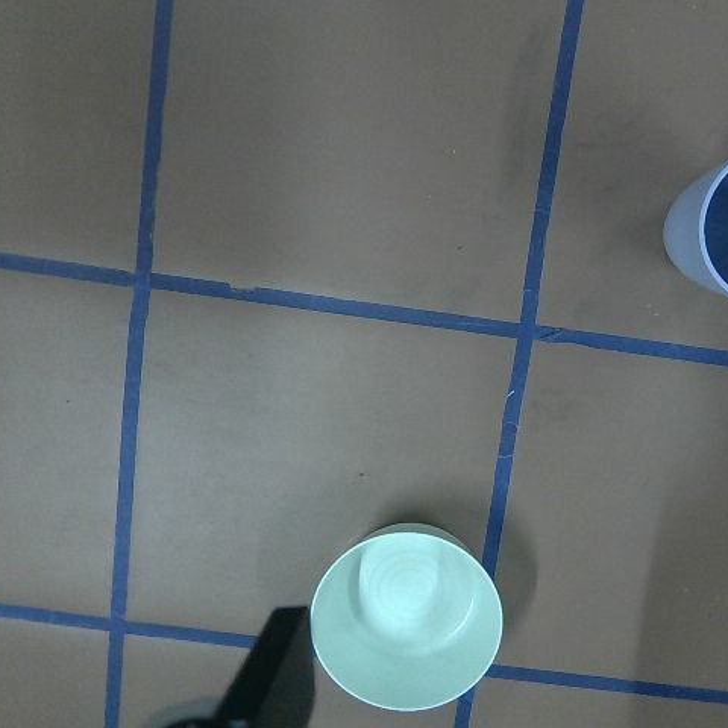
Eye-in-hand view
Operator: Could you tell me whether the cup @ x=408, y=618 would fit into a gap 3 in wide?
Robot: no
